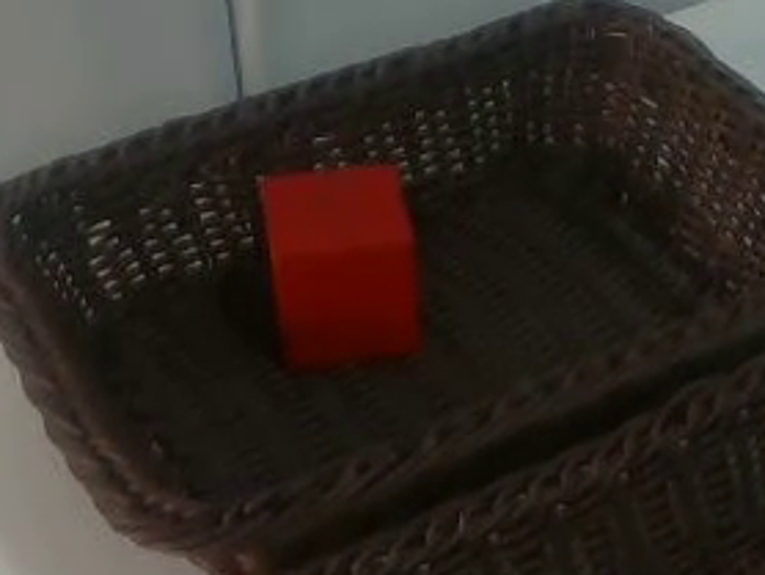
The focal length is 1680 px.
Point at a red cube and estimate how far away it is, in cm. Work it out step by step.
Location: (345, 273)
Endpoints: (332, 171), (355, 362)
Span in the image = sqrt((355 - 332)^2 + (362 - 171)^2) = 192 px
Real span: about 6.8 cm
Distance from the camera = focal length * real span / span in the image = 1680 * 6.8 / 192 = 59.5 cm
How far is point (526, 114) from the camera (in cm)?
68.1
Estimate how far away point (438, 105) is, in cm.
65.9
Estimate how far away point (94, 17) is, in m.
0.674
